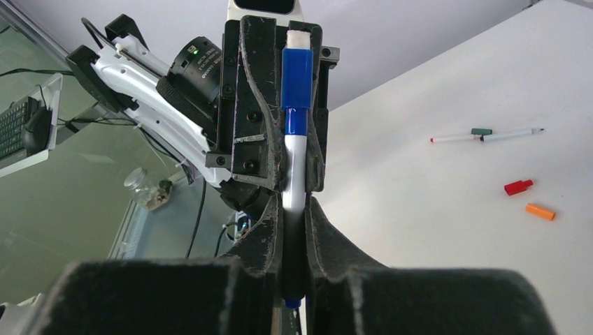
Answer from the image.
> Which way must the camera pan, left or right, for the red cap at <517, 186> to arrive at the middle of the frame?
Right
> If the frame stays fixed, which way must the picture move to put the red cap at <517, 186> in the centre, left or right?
Left
